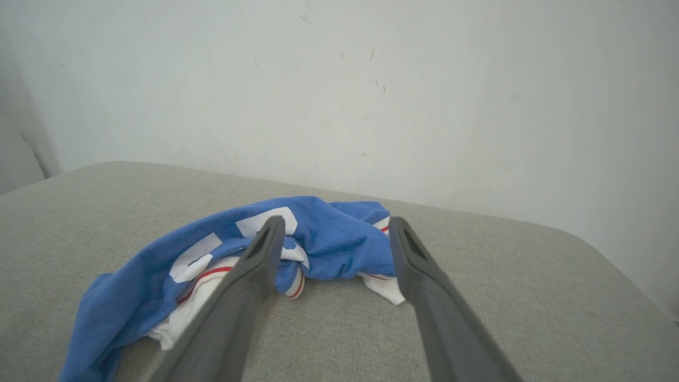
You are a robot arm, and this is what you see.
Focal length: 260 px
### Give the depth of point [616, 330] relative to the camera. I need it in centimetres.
roughly 26.4 cm

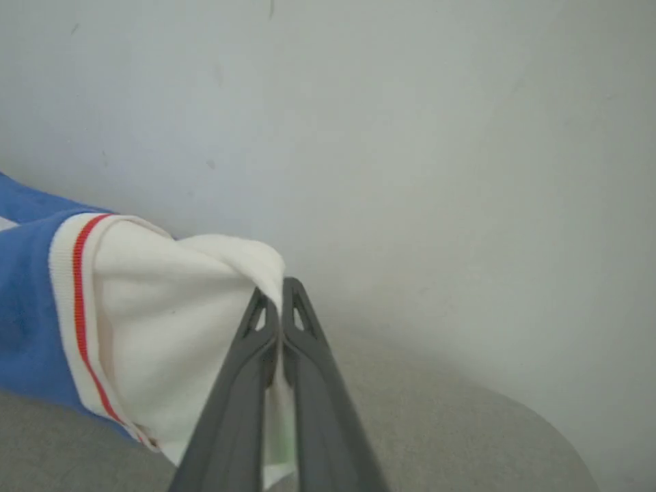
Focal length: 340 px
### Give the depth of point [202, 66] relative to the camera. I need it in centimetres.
roughly 29.1 cm

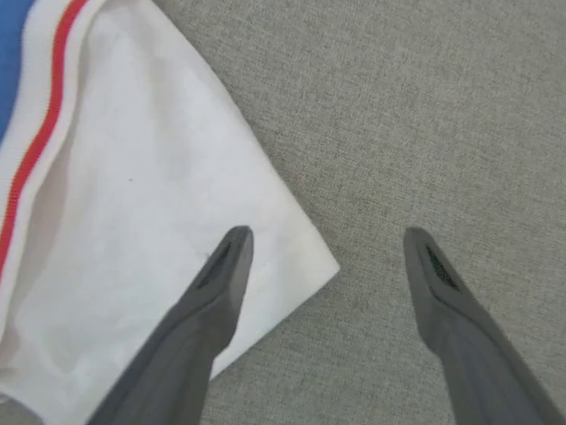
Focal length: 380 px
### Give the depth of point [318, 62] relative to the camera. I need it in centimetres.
roughly 15.8 cm

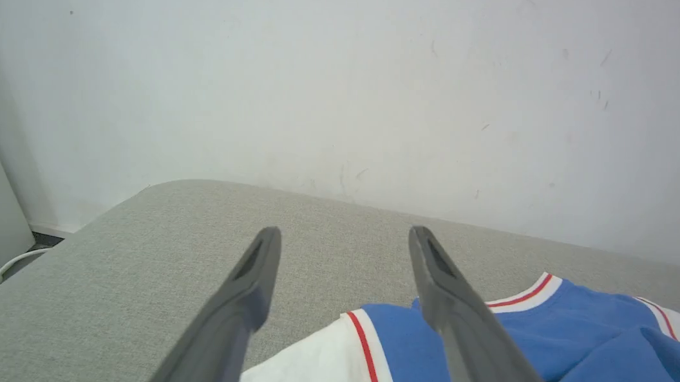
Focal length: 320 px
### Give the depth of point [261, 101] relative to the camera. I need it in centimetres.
roughly 60.4 cm

